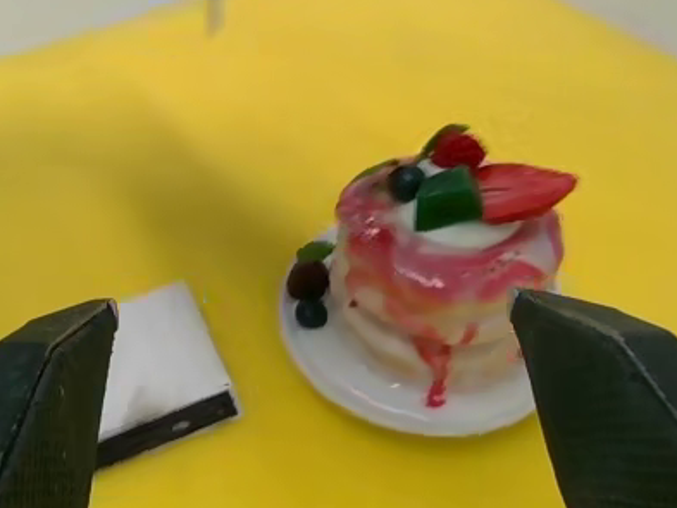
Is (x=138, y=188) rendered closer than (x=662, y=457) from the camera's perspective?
No

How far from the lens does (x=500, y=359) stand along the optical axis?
25.3cm

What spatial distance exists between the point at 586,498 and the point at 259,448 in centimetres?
18.1

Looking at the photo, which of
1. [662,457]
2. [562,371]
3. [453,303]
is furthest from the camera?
[453,303]

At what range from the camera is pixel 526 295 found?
10.6cm

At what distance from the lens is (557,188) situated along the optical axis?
0.764 feet

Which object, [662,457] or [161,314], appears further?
[161,314]

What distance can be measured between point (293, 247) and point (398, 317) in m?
0.10

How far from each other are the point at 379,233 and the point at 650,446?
167mm

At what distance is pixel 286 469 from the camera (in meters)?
0.25

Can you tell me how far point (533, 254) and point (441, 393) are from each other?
2.38 inches

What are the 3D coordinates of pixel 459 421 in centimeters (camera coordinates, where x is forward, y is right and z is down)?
(25.2, 4.3, 6.0)

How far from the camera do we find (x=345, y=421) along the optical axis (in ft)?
0.86

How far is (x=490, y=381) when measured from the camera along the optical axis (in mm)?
256

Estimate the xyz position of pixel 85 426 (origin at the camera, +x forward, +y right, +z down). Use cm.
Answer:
(8.5, -3.3, 2.2)

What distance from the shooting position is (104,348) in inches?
3.73

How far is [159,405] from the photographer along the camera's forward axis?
25.7 centimetres

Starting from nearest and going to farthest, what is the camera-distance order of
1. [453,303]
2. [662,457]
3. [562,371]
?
1. [662,457]
2. [562,371]
3. [453,303]

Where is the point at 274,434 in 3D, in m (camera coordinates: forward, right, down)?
(0.256, -0.025, 0.068)

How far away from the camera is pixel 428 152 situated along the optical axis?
25.3cm

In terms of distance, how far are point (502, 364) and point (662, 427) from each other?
0.19 metres

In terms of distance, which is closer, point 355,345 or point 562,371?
point 562,371

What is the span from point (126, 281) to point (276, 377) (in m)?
0.09
